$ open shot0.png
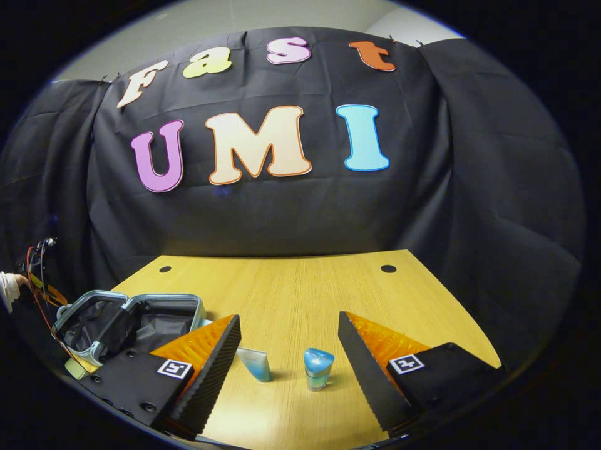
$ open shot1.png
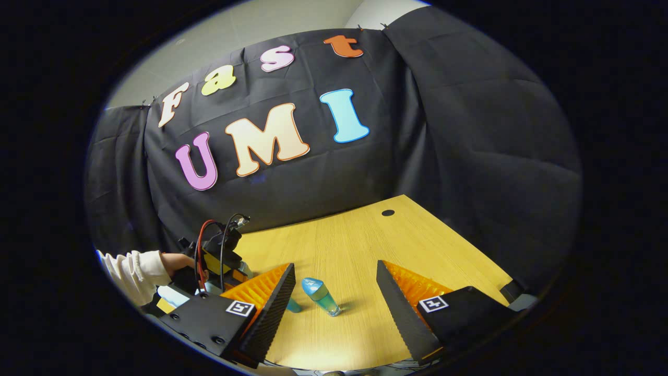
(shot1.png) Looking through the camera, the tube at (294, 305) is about 27 centimetres away.
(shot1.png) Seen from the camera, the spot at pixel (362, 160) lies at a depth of 75 centimetres.
